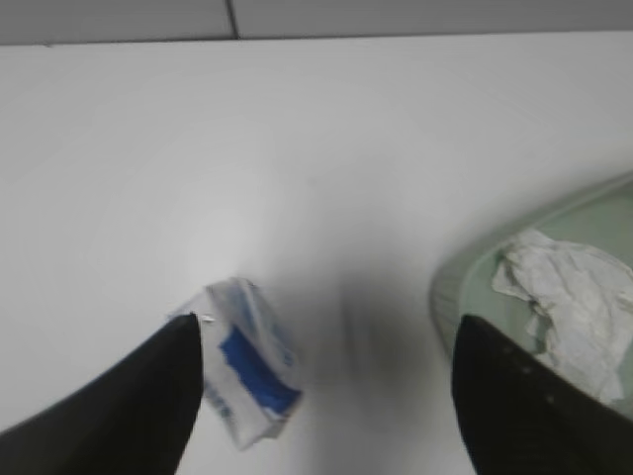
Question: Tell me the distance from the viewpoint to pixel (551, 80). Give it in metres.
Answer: 0.335 metres.

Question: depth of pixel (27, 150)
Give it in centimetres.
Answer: 30.8 centimetres.

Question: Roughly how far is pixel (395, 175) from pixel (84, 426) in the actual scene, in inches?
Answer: 10.7 inches.

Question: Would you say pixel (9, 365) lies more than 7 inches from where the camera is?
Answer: Yes.

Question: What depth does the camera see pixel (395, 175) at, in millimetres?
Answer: 324 millimetres.

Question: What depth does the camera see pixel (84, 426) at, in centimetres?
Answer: 7.2 centimetres.

